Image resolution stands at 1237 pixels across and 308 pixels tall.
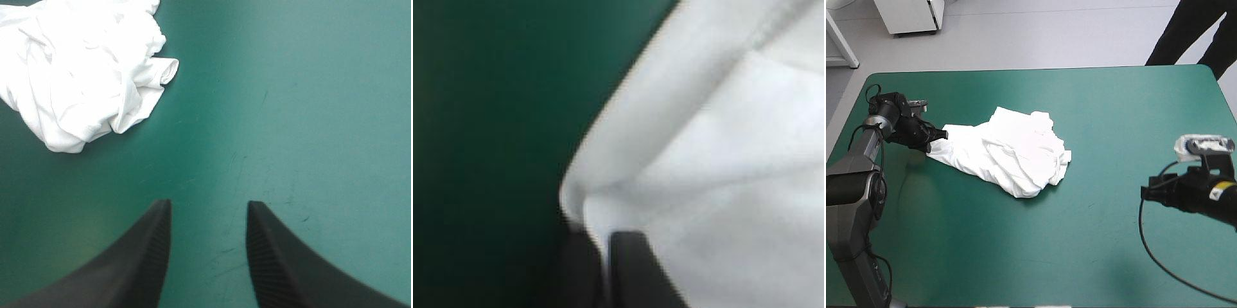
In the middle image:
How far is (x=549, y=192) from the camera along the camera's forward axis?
0.409 ft

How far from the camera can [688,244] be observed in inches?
4.87

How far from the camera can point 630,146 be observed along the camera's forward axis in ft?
0.39

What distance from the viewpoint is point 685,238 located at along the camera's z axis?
4.86 inches

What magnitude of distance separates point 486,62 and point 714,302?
0.06 meters

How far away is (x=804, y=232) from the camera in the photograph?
0.12m

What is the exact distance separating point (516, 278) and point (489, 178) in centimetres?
2.2

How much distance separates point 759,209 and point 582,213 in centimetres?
3.3

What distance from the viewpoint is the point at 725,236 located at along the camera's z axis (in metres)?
0.12

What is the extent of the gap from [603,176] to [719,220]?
2.3 cm

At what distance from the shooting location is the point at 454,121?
12.0 cm

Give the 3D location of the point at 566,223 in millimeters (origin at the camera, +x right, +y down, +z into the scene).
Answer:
(-10, 14, 127)

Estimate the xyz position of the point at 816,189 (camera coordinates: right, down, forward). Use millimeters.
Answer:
(37, 6, 119)

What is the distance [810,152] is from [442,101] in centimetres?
6.9

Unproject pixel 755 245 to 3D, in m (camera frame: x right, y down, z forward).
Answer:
(0.026, 0.017, 0.122)

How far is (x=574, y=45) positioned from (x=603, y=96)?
0.01 meters

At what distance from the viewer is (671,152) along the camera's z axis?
115 millimetres

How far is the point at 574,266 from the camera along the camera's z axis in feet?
0.33
